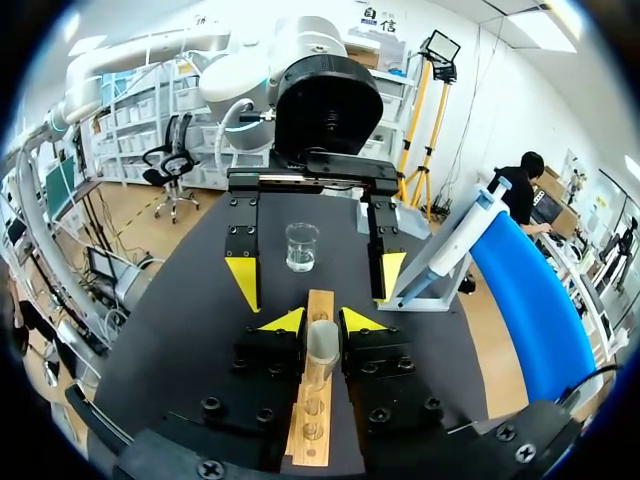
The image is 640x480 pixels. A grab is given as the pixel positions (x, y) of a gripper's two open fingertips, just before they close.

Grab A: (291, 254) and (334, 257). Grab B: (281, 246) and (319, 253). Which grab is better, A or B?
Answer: B

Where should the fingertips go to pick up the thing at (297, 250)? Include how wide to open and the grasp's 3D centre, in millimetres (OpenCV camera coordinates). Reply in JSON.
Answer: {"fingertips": [[280, 243], [322, 246]], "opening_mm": 83, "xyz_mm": [-46, 24, 422]}

